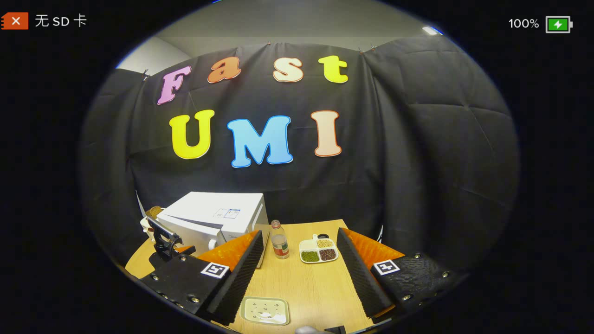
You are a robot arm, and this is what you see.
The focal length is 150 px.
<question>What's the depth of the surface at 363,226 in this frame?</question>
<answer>Around 90.9 cm</answer>
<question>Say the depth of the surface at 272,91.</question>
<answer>Around 70.3 cm</answer>
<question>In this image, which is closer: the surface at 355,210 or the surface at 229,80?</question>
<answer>The surface at 229,80</answer>
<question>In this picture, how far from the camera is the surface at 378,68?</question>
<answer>Around 59.0 cm</answer>
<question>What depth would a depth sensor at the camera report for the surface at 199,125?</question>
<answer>Around 66.9 cm</answer>
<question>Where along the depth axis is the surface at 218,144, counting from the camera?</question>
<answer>Around 72.2 cm</answer>
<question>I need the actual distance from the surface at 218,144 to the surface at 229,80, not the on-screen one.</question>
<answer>Around 42.6 cm</answer>
